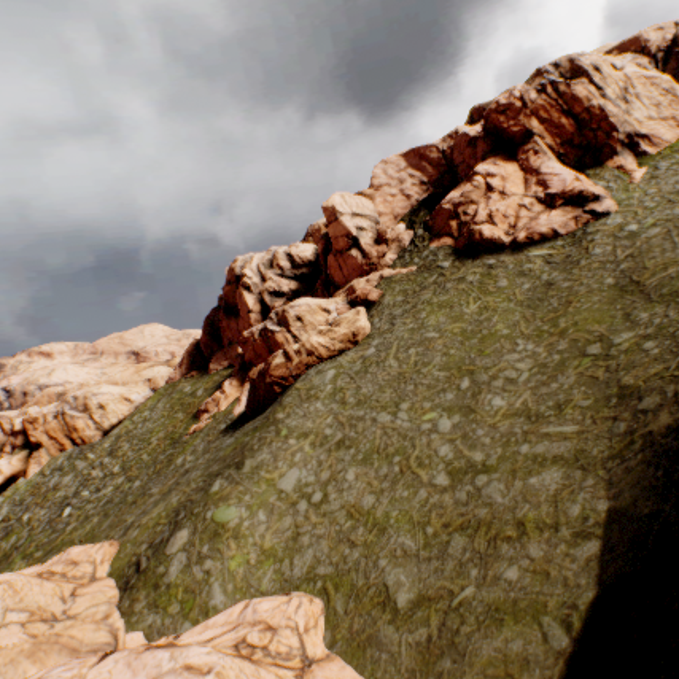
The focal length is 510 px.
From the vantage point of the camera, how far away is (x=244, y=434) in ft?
115

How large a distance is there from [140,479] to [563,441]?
35528 millimetres

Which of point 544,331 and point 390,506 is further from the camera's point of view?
point 544,331

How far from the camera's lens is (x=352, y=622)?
1935 cm

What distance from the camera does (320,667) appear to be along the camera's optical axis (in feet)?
58.3

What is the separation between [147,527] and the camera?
31.1 m

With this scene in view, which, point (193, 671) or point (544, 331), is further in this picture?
point (544, 331)

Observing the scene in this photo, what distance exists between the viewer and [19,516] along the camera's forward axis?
2048 inches

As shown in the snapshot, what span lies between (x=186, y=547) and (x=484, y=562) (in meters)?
15.5

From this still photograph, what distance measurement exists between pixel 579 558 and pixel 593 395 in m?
8.80

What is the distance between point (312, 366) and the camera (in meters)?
37.1

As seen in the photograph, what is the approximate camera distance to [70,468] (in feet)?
183

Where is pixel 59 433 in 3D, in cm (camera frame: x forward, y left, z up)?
(6089, 3147, -1069)

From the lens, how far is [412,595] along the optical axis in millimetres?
18854

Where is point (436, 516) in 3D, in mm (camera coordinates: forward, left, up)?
(21654, -4252, -7644)

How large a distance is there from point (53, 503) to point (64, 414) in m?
13.2

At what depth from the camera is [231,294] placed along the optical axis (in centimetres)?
6107

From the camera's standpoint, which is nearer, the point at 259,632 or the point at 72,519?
the point at 259,632

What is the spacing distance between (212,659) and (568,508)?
13.0m

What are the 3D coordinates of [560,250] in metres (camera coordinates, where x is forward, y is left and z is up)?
(36.35, -16.42, 6.58)

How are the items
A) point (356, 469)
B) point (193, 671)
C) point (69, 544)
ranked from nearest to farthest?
point (193, 671)
point (356, 469)
point (69, 544)

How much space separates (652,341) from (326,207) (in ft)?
118

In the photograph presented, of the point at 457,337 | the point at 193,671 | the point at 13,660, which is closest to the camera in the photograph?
the point at 193,671
